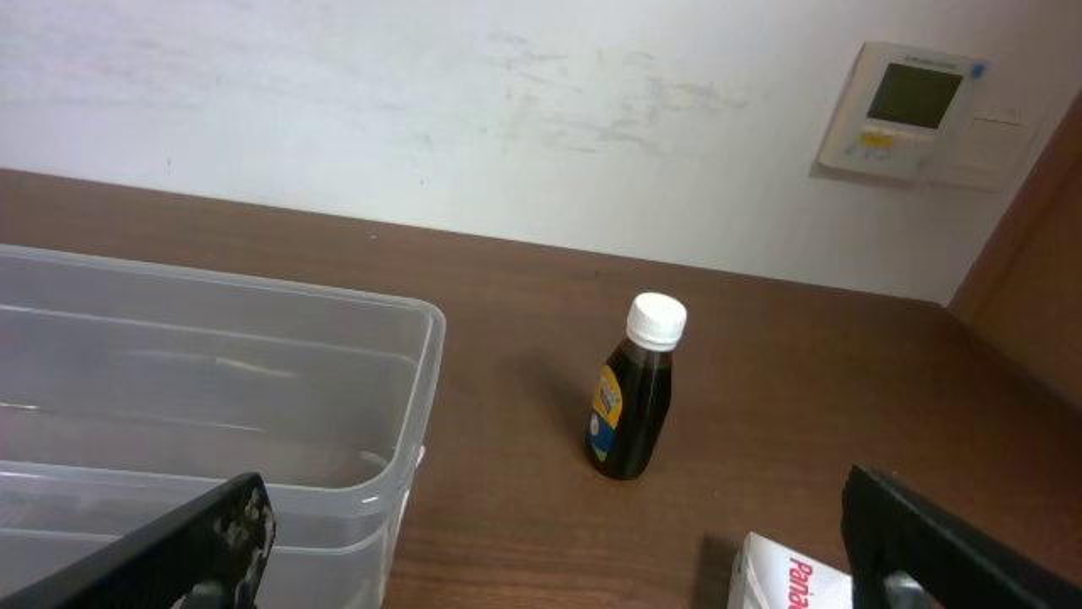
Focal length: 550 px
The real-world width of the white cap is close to 29 mm.
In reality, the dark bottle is 40 mm wide.
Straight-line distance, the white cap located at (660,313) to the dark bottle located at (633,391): 48 mm.
